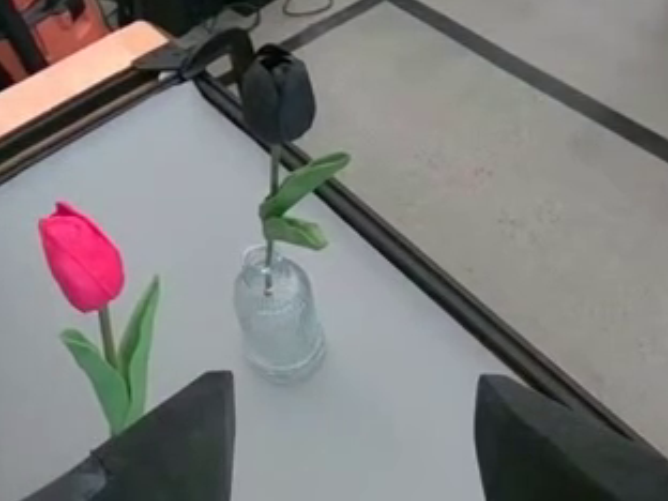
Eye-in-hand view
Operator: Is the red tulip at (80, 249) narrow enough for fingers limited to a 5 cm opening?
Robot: yes
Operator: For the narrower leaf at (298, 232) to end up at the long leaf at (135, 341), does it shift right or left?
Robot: left
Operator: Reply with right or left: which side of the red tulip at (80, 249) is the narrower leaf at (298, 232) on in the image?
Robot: right
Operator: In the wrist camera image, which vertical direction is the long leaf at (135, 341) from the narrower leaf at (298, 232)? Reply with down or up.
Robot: down
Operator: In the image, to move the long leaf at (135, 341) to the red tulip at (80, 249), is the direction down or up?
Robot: up
